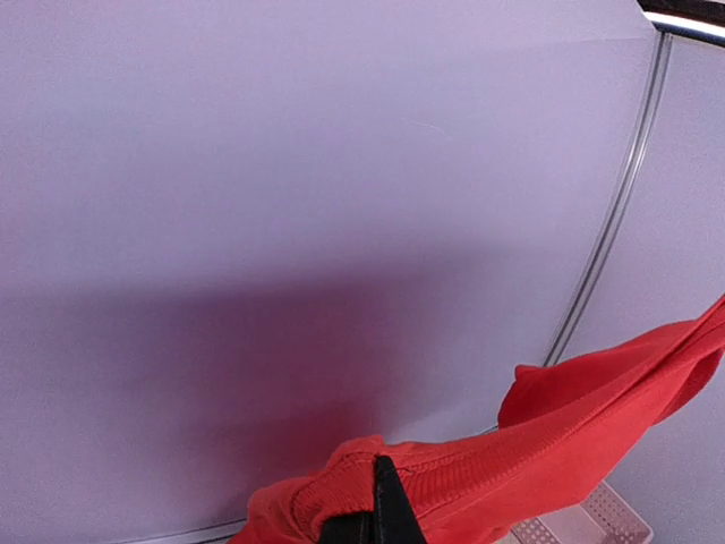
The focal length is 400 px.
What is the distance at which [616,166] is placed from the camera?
0.628 meters

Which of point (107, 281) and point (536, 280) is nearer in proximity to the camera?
point (107, 281)

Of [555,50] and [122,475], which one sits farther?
[555,50]

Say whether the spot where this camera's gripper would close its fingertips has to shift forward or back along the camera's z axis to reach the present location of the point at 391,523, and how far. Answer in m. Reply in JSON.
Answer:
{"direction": "back", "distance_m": 0.030}

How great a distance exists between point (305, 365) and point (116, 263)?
0.237 meters

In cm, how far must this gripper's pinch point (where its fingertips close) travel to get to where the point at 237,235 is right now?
27.0

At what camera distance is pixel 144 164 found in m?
0.258

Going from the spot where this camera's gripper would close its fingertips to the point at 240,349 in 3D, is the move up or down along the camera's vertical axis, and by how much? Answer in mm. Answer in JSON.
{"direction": "down", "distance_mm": 26}

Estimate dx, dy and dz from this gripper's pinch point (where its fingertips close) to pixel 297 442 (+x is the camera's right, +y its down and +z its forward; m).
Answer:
(-0.090, 0.176, 0.405)

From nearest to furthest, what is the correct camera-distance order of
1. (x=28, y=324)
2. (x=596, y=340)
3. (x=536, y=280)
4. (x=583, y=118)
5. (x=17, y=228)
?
(x=17, y=228), (x=28, y=324), (x=583, y=118), (x=536, y=280), (x=596, y=340)

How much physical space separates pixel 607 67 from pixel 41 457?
914 millimetres

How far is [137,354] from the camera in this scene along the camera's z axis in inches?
12.74

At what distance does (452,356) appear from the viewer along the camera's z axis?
59.4 cm

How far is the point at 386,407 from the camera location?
1.867 feet

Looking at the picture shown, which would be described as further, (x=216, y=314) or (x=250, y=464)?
(x=250, y=464)

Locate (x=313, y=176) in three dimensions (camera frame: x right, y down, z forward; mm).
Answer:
(-44, -84, 339)

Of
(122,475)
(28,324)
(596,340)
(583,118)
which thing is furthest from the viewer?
(596,340)

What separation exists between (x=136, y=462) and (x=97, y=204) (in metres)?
0.303

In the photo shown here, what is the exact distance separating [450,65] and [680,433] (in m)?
0.772

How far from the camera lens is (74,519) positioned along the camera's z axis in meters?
0.356

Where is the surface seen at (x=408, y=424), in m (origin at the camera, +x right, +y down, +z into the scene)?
(0.074, 0.250, 0.627)

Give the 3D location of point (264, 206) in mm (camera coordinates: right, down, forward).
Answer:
(-84, -56, 329)

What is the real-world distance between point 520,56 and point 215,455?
0.595m

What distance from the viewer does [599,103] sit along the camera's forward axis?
51.3 centimetres

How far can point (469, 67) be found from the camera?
36.6 centimetres

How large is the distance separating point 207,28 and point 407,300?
35.9 centimetres

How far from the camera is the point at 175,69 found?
0.779 ft
